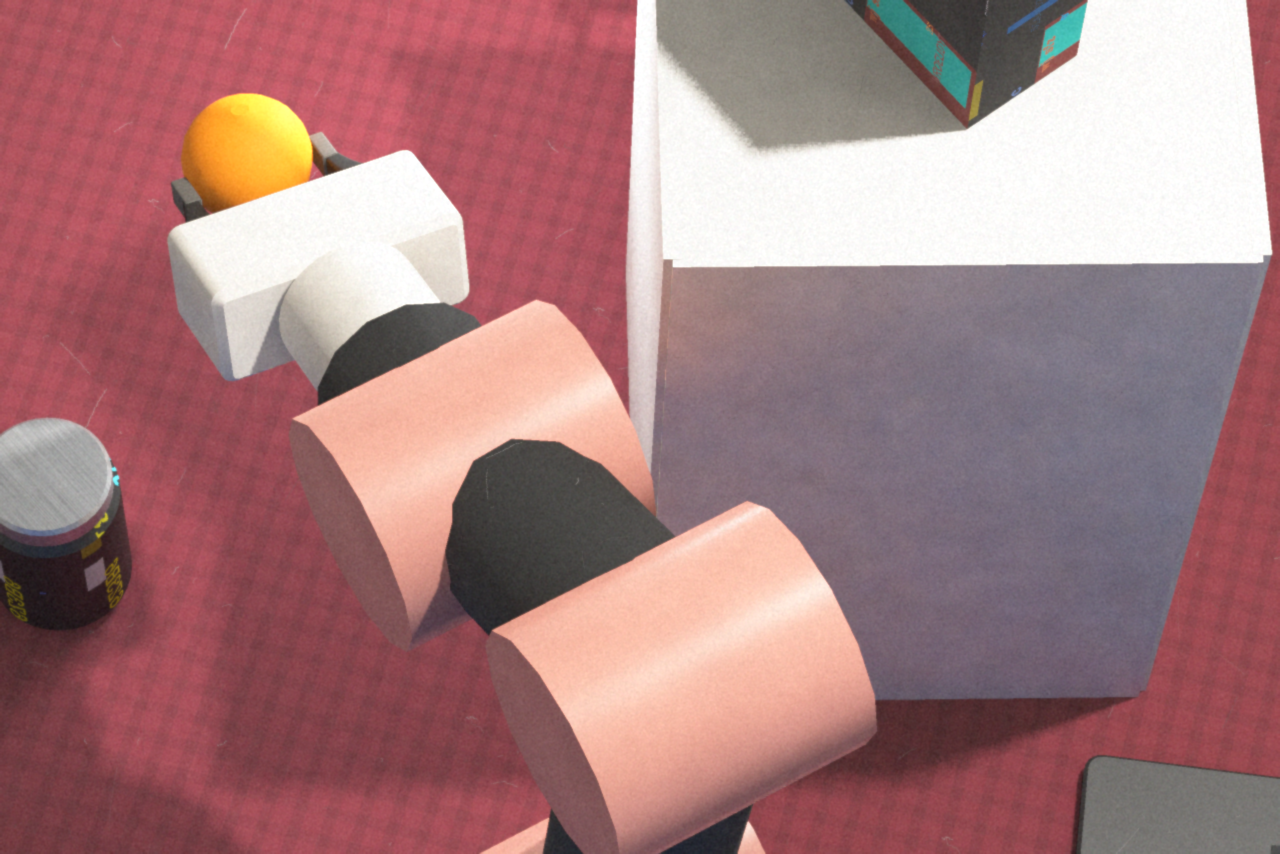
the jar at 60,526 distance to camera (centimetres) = 224
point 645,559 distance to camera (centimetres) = 182
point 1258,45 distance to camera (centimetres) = 251
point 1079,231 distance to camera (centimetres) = 195
